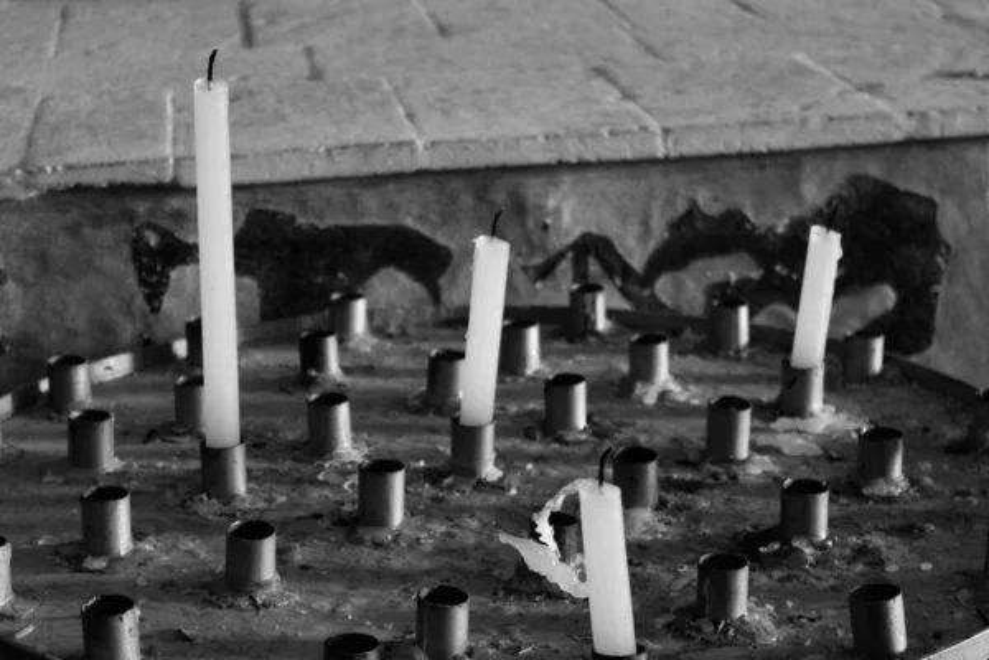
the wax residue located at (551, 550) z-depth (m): 1.24
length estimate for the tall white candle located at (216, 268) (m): 0.16
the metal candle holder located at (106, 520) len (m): 0.03
